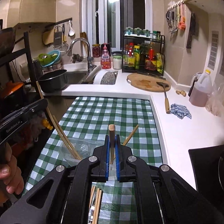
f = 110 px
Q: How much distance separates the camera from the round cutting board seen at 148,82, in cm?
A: Somewhere near 72.0 cm.
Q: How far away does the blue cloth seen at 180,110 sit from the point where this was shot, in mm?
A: That's 446 mm.
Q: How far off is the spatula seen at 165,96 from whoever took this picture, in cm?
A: 56.1 cm from the camera.
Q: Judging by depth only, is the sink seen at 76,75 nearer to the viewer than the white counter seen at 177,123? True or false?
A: False
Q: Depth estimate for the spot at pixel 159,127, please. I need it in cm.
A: It's about 40.8 cm away.
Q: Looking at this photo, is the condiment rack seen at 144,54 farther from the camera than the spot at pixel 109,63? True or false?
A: False
